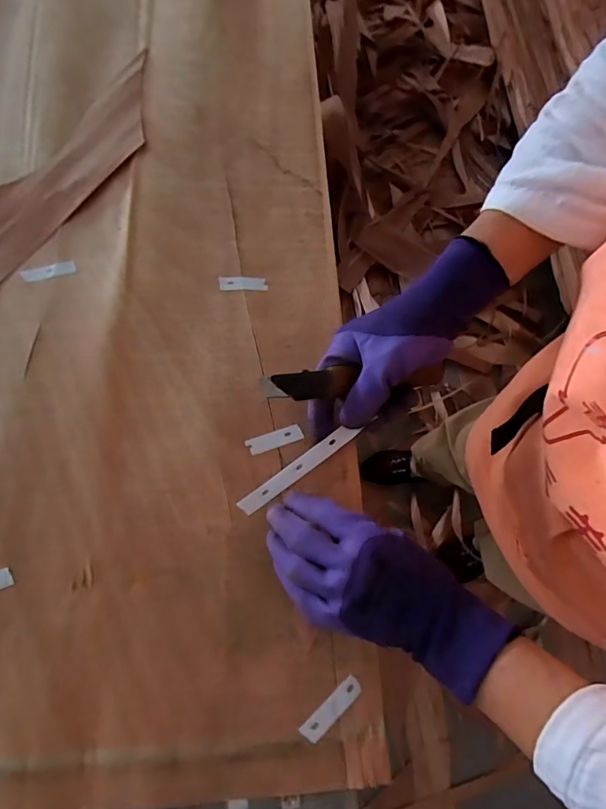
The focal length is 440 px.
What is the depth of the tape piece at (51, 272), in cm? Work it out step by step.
Edge pixels: (21, 277), (75, 266)
True size ~ 5.2 cm
Size in pixels = sqrt((75 - 21)**2 + (277 - 266)**2) = 55 px
Depth = focal length * true size / size in pixels = 440 * 5.2 / 55 = 41.6 cm
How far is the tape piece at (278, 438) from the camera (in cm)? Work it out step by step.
Edge pixels: (248, 449), (301, 431)
True size ~ 4.6 cm
Size in pixels = sqrt((301 - 248)**2 + (449 - 431)**2) = 56 px
Depth = focal length * true size / size in pixels = 440 * 4.6 / 56 = 36.1 cm
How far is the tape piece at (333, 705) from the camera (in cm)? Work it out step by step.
Edge pixels: (358, 681), (305, 738)
True size ~ 5.4 cm
Size in pixels = sqrt((358 - 305)**2 + (738 - 681)**2) = 78 px
Depth = focal length * true size / size in pixels = 440 * 5.4 / 78 = 30.5 cm
